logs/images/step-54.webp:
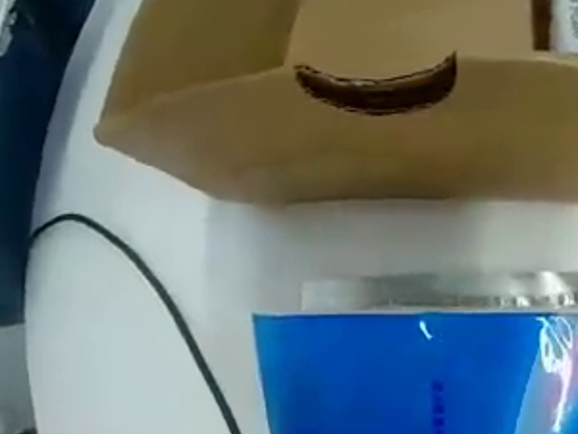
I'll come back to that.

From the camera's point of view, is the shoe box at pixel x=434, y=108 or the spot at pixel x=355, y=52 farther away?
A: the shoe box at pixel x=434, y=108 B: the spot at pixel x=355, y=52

B: the spot at pixel x=355, y=52

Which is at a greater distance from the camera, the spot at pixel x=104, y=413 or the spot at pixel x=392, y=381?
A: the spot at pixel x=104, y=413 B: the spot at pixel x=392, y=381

A: the spot at pixel x=104, y=413

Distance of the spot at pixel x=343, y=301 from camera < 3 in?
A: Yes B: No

B: No

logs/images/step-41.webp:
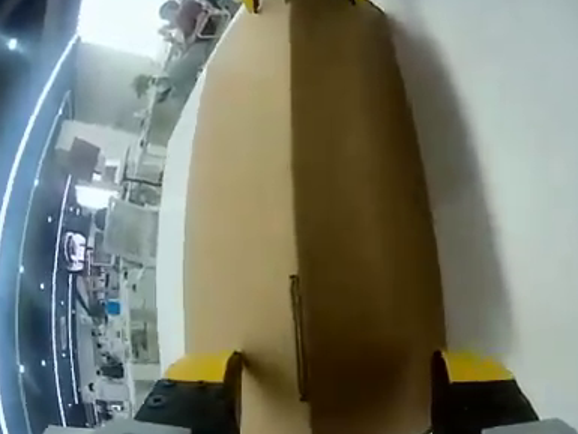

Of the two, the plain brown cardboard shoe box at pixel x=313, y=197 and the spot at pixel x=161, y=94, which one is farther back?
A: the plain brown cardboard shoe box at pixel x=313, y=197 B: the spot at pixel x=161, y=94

B: the spot at pixel x=161, y=94

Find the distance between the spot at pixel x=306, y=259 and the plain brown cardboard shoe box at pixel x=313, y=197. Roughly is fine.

1 in

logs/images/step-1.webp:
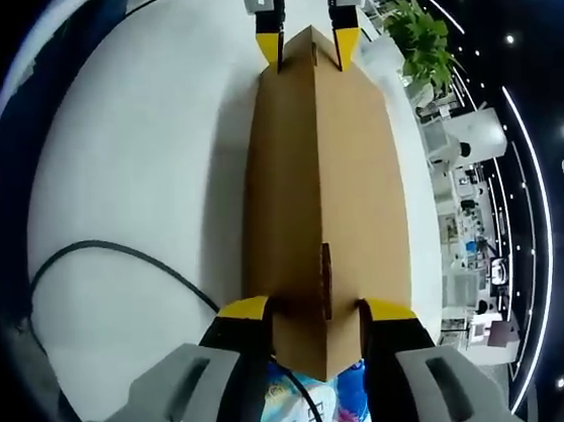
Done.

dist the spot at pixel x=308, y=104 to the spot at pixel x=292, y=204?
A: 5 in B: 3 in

B: 3 in

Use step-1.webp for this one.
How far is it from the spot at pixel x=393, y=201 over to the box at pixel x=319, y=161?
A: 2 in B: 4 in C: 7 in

B: 4 in

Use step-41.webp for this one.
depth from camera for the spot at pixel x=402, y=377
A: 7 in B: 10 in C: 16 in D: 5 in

D: 5 in

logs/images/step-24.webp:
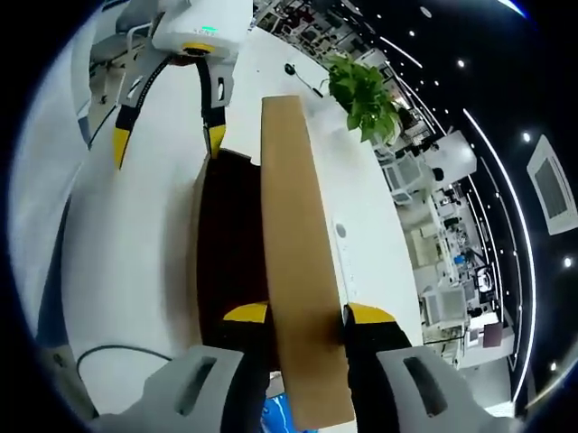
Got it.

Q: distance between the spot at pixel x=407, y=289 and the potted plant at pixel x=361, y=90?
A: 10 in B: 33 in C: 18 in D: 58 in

B: 33 in

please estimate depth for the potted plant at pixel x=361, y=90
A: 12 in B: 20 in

B: 20 in

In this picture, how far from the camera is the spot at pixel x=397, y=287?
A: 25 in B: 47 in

A: 25 in

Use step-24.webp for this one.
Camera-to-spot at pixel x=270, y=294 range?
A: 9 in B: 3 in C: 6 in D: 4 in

D: 4 in

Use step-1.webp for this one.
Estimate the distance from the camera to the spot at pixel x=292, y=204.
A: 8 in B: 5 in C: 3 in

B: 5 in

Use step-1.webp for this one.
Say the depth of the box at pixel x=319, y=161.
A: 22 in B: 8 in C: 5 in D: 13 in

C: 5 in

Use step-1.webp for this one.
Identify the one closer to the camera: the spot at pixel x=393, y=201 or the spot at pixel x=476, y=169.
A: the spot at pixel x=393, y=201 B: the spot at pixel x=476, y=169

A: the spot at pixel x=393, y=201

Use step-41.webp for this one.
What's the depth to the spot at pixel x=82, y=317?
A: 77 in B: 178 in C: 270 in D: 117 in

B: 178 in

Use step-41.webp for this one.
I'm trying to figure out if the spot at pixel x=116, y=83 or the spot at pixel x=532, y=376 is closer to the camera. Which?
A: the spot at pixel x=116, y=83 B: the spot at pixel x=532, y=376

B: the spot at pixel x=532, y=376

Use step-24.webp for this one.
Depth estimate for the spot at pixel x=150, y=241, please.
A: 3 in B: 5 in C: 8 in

C: 8 in

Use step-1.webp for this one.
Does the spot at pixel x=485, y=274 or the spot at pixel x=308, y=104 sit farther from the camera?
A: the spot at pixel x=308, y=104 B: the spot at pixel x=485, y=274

B: the spot at pixel x=485, y=274

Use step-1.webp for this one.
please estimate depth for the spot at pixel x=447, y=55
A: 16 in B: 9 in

A: 16 in

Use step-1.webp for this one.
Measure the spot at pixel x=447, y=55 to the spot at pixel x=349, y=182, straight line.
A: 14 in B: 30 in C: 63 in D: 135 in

B: 30 in

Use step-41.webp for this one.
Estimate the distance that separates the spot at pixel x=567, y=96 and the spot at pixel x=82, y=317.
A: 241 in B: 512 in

A: 241 in

